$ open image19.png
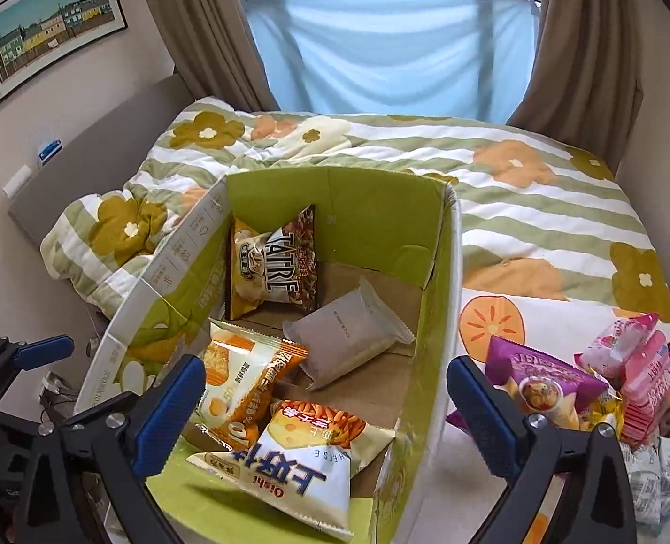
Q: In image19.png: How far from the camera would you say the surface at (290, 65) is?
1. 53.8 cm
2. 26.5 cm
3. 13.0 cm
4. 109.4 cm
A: 4
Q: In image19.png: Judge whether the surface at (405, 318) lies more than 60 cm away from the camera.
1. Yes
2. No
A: 2
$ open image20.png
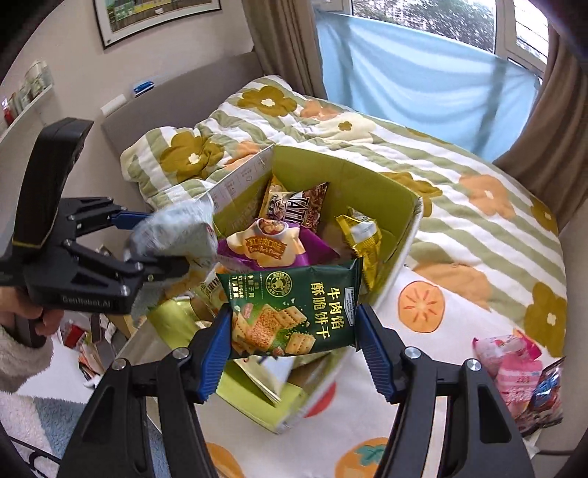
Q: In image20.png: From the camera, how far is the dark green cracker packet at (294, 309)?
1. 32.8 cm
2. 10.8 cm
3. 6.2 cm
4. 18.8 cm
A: 2
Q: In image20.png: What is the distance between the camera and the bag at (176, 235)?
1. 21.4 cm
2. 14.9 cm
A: 2
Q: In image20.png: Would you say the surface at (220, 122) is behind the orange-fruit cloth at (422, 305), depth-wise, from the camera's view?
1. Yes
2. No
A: 1
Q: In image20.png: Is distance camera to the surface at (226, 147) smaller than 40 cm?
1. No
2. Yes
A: 1
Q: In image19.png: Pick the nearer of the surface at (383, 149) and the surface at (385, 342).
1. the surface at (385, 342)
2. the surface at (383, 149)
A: 1
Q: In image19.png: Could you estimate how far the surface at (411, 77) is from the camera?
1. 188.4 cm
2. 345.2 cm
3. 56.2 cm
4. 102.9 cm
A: 4
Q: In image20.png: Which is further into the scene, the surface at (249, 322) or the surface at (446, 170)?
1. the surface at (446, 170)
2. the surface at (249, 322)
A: 1
